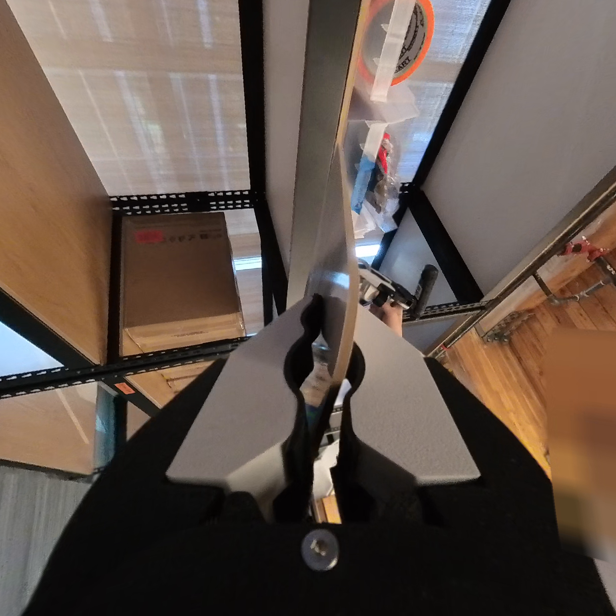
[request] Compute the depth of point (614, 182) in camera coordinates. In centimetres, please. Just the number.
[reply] 67
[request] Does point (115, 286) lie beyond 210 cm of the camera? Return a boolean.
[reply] false
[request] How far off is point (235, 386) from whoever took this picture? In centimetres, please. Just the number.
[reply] 9
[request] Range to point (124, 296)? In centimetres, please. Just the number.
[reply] 99
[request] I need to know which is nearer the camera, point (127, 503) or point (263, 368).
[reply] point (127, 503)
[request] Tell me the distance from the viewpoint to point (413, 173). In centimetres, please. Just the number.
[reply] 133
